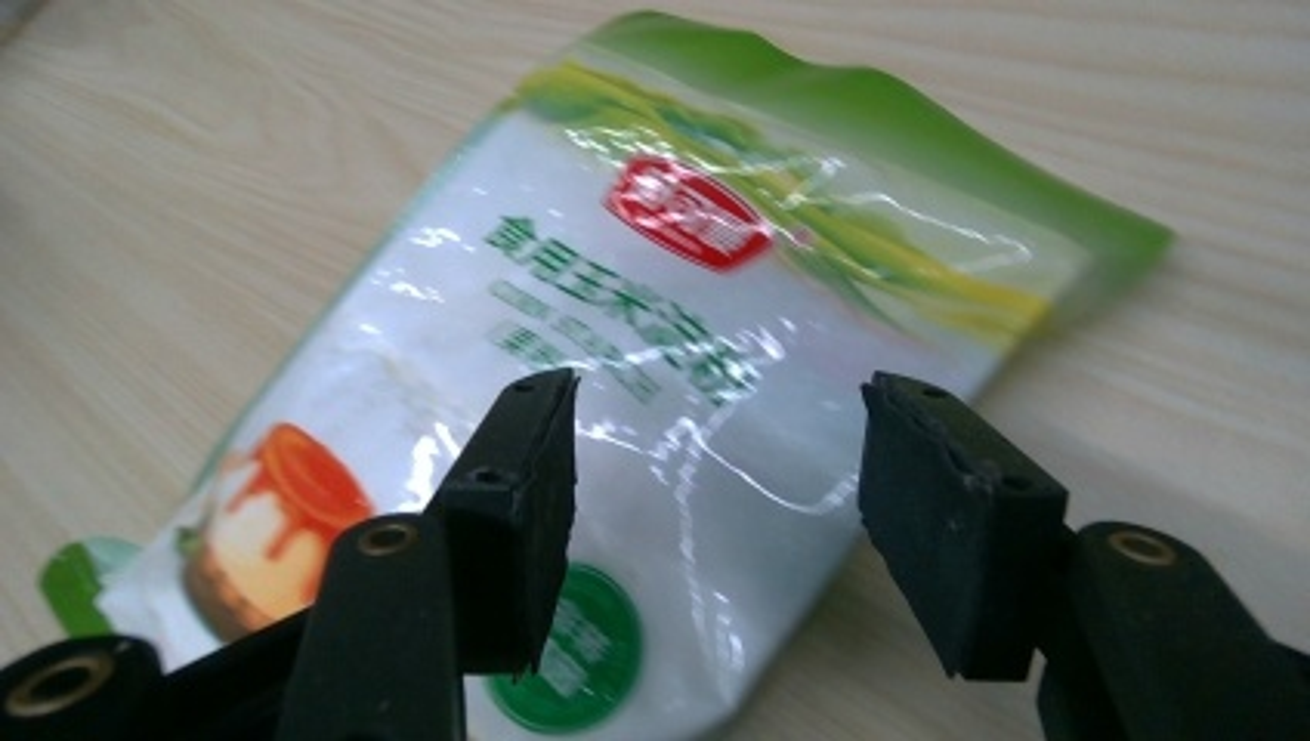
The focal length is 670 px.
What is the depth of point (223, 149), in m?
0.235
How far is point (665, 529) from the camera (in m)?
0.119
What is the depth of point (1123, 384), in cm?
13.0
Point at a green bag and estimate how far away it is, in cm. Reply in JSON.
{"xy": [650, 372], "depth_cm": 12.7}
